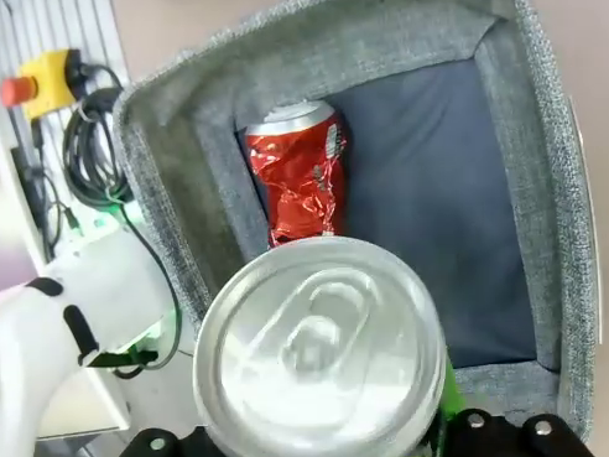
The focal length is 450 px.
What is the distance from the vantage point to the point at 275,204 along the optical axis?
26.5cm

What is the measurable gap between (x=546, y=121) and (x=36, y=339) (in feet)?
1.48

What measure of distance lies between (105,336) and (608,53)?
51.4 cm

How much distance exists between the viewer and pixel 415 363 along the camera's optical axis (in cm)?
9.3

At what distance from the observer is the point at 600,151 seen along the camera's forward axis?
0.725ft

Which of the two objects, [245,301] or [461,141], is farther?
[461,141]

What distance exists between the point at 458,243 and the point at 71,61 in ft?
1.63

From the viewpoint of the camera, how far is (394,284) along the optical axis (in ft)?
0.34

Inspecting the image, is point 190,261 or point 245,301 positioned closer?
point 245,301

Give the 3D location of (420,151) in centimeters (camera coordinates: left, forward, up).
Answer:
(-6.7, 25.7, 4.6)

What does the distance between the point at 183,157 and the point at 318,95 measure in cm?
9.4

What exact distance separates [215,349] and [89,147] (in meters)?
0.52

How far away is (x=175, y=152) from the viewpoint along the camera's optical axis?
0.27m

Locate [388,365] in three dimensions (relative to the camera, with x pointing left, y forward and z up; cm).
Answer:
(-1.8, 9.4, -3.0)

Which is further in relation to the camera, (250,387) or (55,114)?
(55,114)

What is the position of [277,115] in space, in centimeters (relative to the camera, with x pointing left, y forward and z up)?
(1.5, 24.1, 6.1)

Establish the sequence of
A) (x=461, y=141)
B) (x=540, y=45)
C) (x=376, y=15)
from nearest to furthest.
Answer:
(x=540, y=45), (x=376, y=15), (x=461, y=141)

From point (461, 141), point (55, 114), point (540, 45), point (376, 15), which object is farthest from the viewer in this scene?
point (55, 114)

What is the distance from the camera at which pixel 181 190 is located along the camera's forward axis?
0.27 m

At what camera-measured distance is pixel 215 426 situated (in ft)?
0.30

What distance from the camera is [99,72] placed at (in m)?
0.49

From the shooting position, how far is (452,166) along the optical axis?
25.2 cm

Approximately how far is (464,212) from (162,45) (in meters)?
0.24
